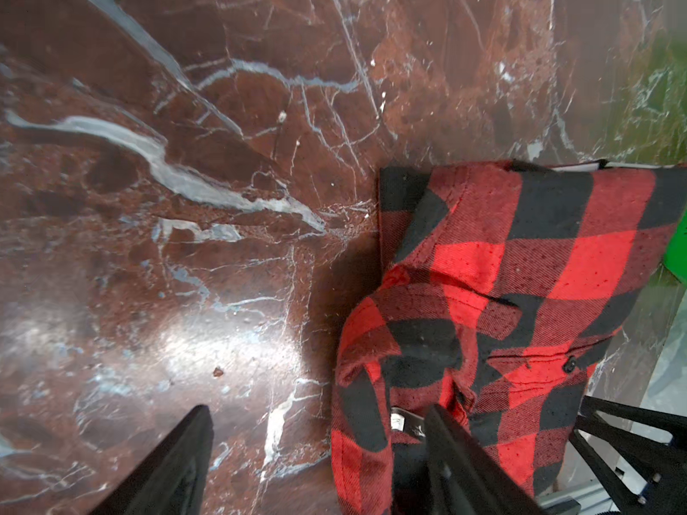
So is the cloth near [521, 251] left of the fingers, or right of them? right
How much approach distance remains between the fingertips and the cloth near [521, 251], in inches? 2.9in
